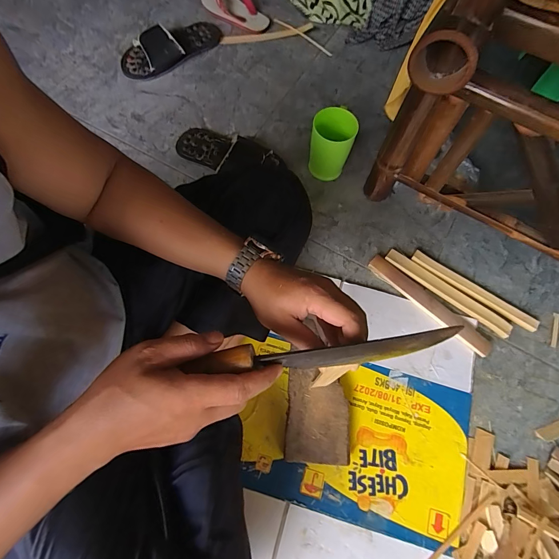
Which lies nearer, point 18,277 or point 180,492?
point 18,277

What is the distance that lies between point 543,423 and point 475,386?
0.429 ft

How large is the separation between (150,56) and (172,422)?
36.71 inches

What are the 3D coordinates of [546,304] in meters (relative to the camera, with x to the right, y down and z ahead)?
(0.551, 0.051, 0.693)

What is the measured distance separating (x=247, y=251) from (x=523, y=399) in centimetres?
60.9

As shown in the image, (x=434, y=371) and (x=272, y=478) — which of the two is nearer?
(x=272, y=478)

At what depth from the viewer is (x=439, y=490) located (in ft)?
1.844

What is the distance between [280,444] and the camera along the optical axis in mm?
577

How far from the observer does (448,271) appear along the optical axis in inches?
27.23

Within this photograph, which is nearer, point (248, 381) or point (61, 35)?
point (248, 381)

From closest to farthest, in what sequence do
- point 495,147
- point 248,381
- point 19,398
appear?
point 248,381 < point 19,398 < point 495,147

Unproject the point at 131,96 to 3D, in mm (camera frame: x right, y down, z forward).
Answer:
(-375, -463, 848)

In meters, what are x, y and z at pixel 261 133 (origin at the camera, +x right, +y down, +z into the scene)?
(-0.044, -0.355, 0.817)

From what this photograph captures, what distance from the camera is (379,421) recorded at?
59.6 cm

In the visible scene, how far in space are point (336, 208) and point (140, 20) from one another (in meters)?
0.793

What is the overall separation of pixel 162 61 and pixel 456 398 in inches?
39.91

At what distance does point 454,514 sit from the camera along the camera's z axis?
21.70 inches

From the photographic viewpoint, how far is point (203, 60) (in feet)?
2.916

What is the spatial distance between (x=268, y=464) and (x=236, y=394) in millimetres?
368

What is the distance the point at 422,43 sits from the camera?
0.425 m

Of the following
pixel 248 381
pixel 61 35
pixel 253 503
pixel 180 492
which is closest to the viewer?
pixel 248 381

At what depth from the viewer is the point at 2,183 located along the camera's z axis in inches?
9.89

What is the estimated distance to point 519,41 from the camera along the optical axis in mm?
465
